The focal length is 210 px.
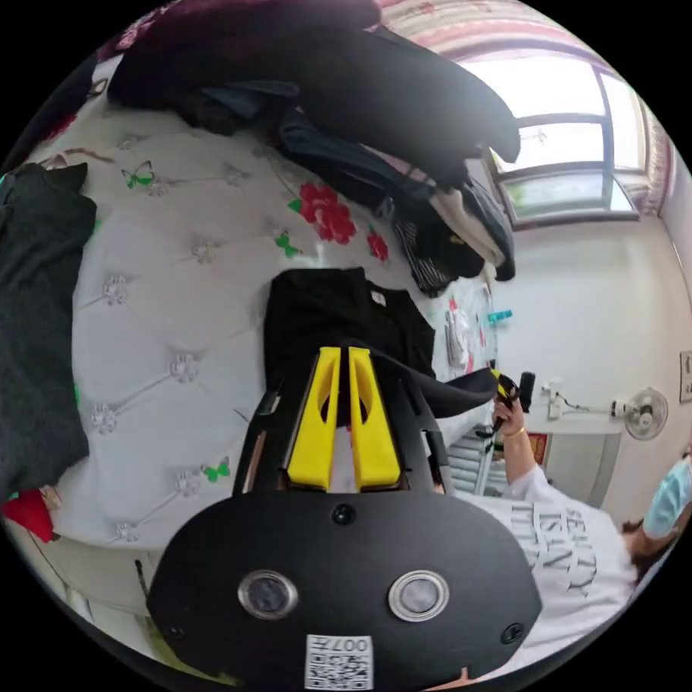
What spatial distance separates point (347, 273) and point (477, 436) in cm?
194.8

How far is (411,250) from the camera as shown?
52.8cm

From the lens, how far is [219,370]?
0.715ft

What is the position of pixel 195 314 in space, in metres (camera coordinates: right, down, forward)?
(-0.166, -0.035, 0.201)

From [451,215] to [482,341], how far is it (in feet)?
4.199

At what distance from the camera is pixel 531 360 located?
145.2 centimetres

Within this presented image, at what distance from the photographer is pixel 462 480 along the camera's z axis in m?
1.605

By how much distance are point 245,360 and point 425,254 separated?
503 millimetres

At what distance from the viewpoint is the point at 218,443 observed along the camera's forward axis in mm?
205

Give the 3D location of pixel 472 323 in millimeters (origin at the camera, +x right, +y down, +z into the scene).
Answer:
(754, -135, 1140)

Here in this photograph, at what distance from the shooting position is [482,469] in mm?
1491

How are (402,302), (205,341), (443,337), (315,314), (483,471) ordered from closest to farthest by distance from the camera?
(205,341), (315,314), (402,302), (443,337), (483,471)

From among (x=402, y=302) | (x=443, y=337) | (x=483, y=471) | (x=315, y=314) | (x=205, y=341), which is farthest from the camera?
(x=483, y=471)

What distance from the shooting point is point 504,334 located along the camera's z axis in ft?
5.489

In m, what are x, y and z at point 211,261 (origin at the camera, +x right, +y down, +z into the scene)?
(-0.160, -0.100, 0.214)

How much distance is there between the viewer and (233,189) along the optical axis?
8.99 inches

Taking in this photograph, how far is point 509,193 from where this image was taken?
4.325 feet

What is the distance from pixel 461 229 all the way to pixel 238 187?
0.462m

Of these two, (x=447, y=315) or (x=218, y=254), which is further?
(x=447, y=315)

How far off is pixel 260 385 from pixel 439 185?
46.7cm

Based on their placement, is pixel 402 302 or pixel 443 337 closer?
pixel 402 302

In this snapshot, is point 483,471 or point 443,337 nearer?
point 443,337

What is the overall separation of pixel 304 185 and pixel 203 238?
21.8 centimetres
